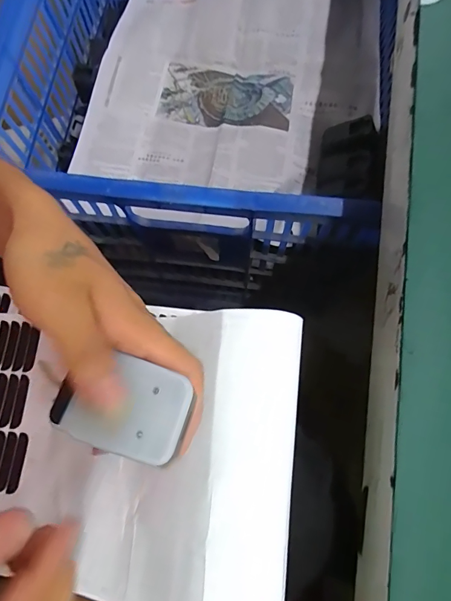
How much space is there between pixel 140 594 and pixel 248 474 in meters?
0.09

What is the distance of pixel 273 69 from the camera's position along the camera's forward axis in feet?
1.74

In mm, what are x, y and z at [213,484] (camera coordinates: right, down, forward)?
(-6, 96, 196)

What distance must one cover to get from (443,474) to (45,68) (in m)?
0.59

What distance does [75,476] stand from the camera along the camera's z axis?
0.805 feet

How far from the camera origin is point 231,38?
1.831ft

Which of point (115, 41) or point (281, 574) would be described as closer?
point (281, 574)

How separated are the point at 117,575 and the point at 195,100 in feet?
1.73

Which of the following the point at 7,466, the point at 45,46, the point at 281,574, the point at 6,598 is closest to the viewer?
the point at 6,598

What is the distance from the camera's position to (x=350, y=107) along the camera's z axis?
506 mm

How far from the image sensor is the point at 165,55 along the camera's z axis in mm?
537

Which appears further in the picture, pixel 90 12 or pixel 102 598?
pixel 90 12

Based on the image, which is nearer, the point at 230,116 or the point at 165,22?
the point at 230,116

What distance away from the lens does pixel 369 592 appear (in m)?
0.20

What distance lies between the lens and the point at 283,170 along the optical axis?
1.585 feet

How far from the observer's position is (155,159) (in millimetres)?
491

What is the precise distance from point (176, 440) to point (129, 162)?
41.8 cm

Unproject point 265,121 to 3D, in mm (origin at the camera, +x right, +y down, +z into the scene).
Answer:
(51, -232, 489)

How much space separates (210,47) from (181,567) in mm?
616

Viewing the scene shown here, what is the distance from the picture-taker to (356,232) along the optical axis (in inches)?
15.02

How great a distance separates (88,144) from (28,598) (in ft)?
1.61

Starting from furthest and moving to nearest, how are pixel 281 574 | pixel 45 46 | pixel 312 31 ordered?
pixel 312 31 > pixel 45 46 > pixel 281 574

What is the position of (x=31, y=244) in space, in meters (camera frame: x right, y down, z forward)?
(-0.096, -0.028, 0.187)
